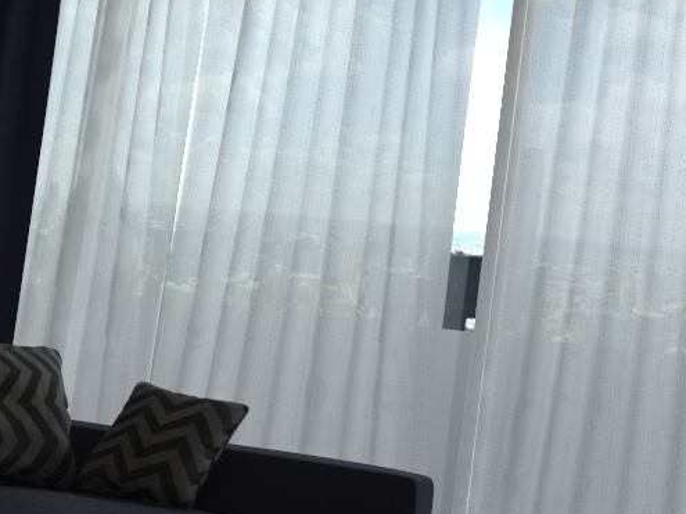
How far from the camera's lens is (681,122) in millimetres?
4015

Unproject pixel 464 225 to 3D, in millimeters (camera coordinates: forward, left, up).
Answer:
(4383, -439, 115)

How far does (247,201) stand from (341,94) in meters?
0.53

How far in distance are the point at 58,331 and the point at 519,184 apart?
6.18 feet

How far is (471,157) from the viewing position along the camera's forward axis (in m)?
4.41

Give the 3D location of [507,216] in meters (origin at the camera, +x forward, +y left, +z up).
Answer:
(4.16, -0.56, 0.14)

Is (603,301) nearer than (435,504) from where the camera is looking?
Yes

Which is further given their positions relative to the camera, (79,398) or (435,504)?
(79,398)

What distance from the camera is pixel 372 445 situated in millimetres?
4250

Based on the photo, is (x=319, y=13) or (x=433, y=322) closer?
(x=433, y=322)

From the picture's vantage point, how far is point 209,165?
4710 mm

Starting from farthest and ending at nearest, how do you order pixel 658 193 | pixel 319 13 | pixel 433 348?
pixel 319 13 > pixel 433 348 > pixel 658 193

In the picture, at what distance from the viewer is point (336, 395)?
14.4 ft

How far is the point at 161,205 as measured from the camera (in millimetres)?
4743

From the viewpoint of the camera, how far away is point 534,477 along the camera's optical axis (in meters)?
4.03

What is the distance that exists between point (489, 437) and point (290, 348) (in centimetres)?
82

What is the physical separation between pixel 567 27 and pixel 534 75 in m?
0.21

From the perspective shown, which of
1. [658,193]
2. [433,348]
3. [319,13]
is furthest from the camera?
[319,13]

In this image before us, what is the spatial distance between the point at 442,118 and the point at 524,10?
0.49 metres

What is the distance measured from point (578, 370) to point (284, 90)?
1.55 metres

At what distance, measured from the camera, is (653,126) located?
4.05 metres

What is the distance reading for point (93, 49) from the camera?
489cm

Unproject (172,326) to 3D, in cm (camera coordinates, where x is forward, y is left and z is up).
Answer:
(465, 64, -26)
